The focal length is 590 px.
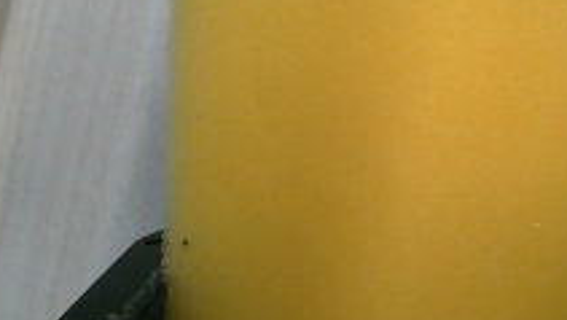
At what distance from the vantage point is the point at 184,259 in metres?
0.078

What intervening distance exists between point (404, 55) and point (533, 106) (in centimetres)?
1.8

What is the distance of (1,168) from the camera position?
0.140m

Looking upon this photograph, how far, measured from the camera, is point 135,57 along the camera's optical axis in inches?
5.54

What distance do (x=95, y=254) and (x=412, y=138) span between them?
0.286 feet

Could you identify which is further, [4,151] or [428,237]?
[4,151]

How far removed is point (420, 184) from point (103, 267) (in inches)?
3.37

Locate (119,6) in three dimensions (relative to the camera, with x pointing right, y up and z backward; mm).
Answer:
(-37, 34, -144)

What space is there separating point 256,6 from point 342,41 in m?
0.012

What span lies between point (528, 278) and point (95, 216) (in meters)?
0.097

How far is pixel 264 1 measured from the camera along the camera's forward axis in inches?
3.02

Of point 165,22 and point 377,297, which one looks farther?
point 165,22

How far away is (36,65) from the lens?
14.3cm

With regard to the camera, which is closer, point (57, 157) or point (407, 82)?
point (407, 82)

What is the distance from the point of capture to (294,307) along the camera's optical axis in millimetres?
73

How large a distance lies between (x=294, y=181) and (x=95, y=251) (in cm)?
7.5

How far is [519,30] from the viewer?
0.072 m

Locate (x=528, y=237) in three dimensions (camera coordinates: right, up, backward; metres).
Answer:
(0.031, -0.010, -0.070)

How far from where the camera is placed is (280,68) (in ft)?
0.248

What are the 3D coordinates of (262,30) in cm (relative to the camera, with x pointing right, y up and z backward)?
(-0.2, 1.6, -7.7)

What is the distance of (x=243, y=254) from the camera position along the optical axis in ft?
0.247
